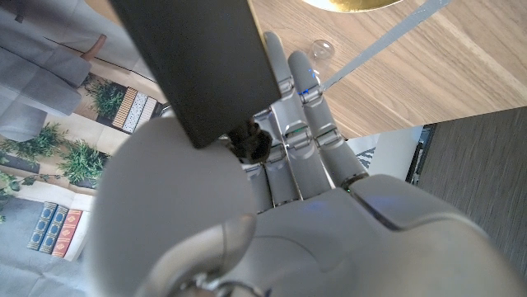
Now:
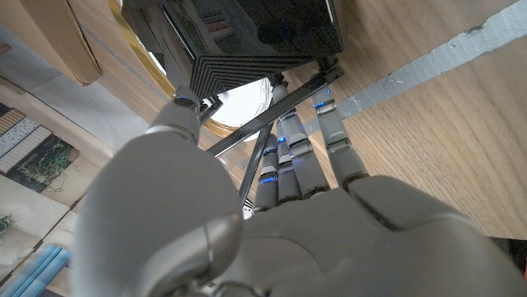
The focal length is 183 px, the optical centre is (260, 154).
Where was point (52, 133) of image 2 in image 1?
[157, 101]
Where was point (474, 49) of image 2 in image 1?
out of view
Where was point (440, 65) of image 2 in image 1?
out of view
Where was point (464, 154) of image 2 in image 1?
out of view
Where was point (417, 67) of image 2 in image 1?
out of view
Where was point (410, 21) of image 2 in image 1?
out of view
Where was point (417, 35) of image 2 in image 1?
out of view
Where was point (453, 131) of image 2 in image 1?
out of view
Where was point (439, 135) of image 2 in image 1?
out of view
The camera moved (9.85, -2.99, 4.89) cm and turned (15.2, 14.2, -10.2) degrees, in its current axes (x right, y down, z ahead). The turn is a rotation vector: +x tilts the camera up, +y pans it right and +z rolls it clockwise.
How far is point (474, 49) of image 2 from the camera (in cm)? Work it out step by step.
In image 1: out of view, so can't triangulate
Depth by eye ≈ 11.3 cm
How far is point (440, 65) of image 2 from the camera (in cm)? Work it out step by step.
In image 1: out of view, so can't triangulate
Depth by eye ≈ 12.7 cm
